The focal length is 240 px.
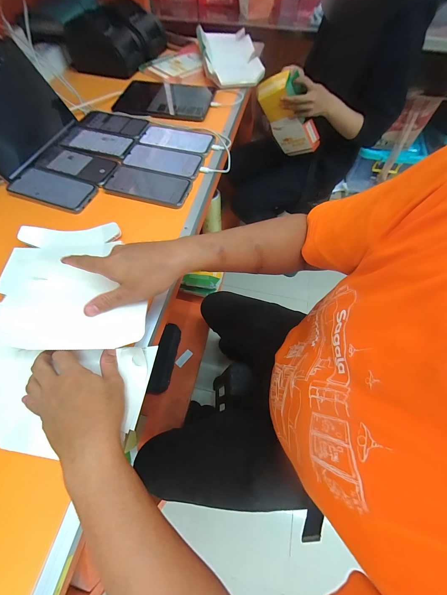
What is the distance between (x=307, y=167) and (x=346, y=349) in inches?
37.80

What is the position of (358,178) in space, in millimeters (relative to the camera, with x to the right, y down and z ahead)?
(862, -754, 1590)

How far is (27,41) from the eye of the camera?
538mm

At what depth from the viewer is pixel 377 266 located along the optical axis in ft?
0.82

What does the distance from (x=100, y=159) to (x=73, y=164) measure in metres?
0.06

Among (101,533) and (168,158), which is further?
(168,158)

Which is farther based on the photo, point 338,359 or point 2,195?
point 2,195

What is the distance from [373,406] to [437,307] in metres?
0.10

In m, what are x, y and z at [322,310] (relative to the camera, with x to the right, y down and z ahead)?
(0.146, 0.021, 0.353)

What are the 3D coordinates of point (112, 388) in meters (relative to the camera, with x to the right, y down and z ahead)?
(-0.126, 0.105, 0.258)

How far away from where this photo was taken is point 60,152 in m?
0.54

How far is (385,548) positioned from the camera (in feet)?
0.52

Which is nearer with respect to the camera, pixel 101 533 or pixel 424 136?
pixel 101 533

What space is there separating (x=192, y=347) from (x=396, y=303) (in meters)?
0.85

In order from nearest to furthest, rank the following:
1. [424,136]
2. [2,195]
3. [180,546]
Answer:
1. [180,546]
2. [2,195]
3. [424,136]

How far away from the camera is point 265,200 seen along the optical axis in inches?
42.80

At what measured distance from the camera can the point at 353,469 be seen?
201mm

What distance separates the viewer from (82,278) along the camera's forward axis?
328 millimetres

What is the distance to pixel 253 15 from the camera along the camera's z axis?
1.17 meters

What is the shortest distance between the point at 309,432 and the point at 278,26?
167.9cm

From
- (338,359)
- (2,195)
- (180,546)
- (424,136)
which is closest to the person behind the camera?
(180,546)

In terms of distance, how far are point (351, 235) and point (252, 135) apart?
1.27 meters

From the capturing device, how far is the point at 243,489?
471 millimetres
